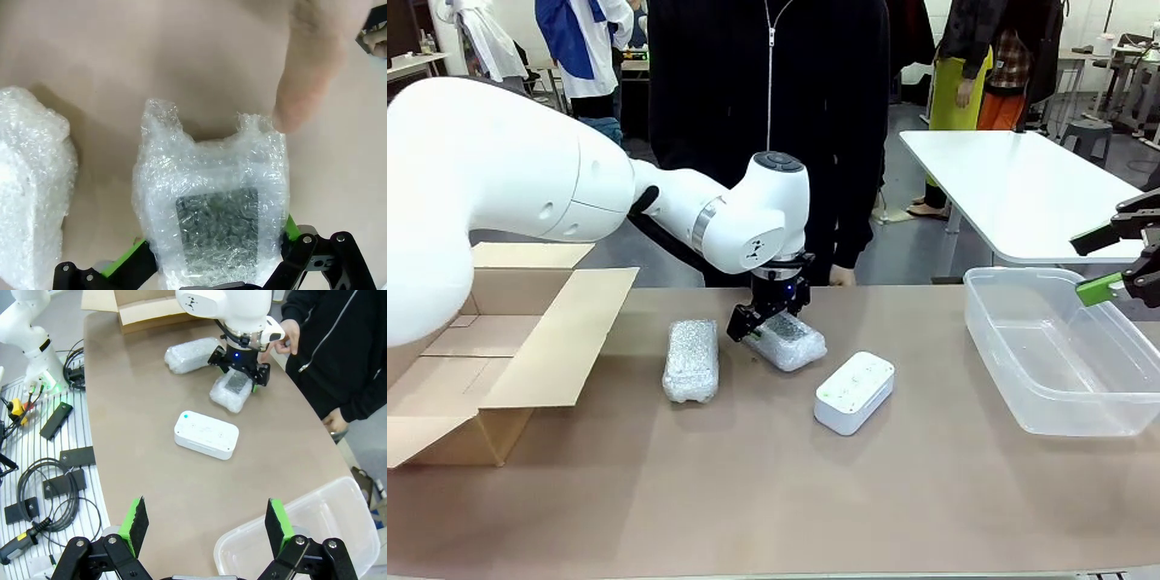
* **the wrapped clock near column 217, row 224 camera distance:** 10.6 cm
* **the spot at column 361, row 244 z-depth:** 17.5 cm
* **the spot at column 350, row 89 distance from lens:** 13.9 cm
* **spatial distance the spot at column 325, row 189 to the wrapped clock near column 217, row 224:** 10.9 cm
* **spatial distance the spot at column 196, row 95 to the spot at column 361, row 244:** 23.7 cm
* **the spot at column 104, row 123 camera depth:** 13.9 cm
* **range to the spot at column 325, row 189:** 15.6 cm
